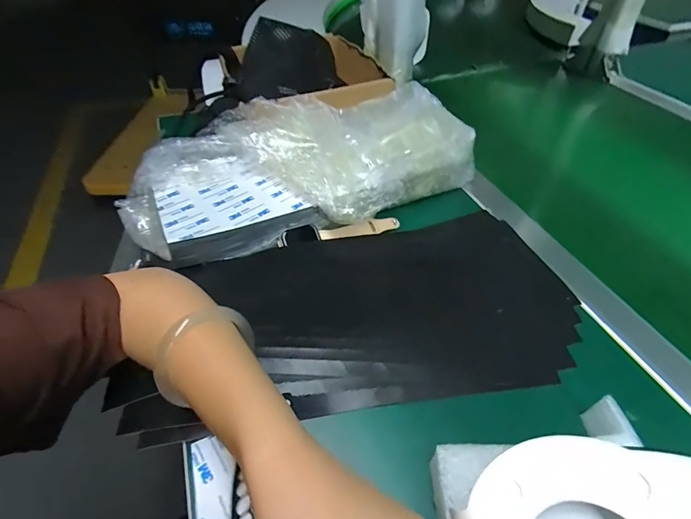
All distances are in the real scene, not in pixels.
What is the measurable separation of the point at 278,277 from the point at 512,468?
270 millimetres

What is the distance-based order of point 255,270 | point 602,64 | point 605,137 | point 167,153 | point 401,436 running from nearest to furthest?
1. point 401,436
2. point 255,270
3. point 167,153
4. point 602,64
5. point 605,137

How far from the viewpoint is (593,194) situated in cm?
91.3

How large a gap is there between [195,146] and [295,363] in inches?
10.64

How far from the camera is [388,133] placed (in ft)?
1.448

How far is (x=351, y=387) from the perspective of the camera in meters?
0.282

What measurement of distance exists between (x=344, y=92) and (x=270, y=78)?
4.05 inches

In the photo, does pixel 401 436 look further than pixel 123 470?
No

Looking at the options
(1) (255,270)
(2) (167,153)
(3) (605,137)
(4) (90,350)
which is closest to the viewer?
(4) (90,350)

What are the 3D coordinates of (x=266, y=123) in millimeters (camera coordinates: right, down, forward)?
(-89, -154, 423)

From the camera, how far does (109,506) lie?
0.575m

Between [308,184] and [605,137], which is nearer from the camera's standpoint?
[308,184]

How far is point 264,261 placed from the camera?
374 mm

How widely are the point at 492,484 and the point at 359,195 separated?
0.929 feet

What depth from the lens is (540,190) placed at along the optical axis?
984 millimetres

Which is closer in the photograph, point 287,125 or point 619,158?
point 287,125

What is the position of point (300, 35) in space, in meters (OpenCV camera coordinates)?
(-0.056, -0.277, 0.462)

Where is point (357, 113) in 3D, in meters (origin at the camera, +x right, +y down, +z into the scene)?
(0.015, -0.182, 0.467)

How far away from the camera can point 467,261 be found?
379 mm

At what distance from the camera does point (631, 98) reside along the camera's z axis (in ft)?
2.398

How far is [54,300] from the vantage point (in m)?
0.233

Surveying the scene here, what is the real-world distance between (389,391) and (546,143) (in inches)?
34.94

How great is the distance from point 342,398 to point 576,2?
1.443m
